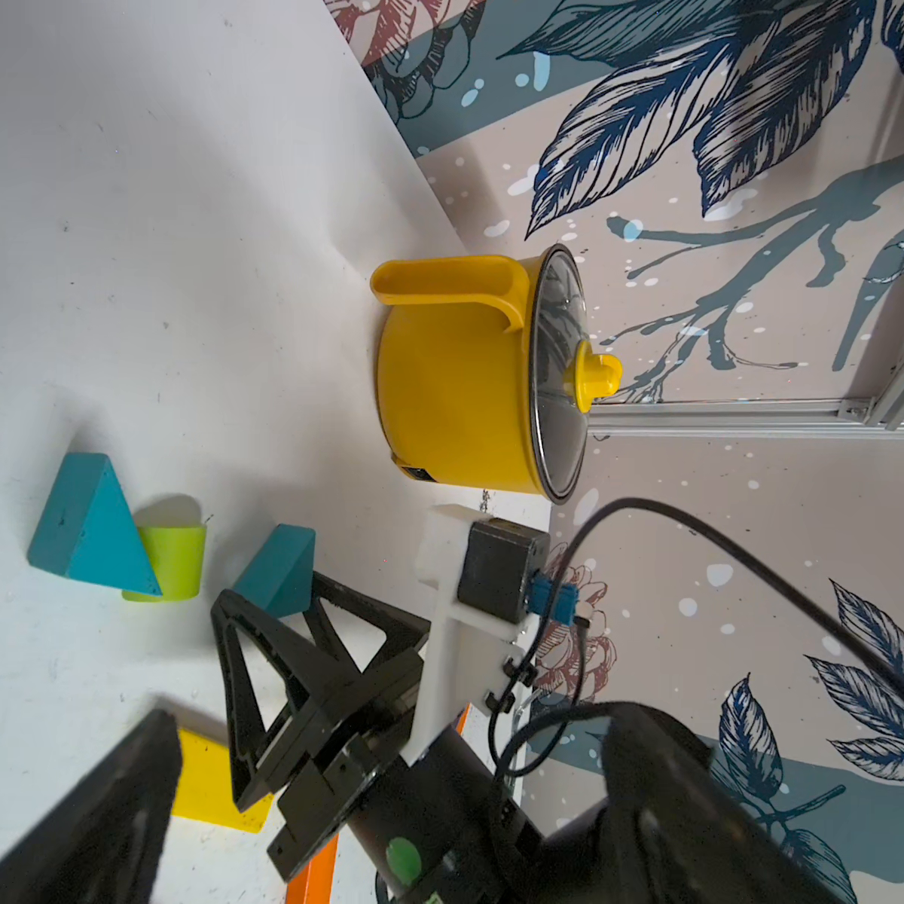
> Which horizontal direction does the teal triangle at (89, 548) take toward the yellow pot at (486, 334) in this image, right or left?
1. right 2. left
1
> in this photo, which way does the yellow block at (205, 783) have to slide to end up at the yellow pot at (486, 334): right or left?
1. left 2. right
2
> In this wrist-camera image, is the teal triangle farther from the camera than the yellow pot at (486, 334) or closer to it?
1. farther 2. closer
2
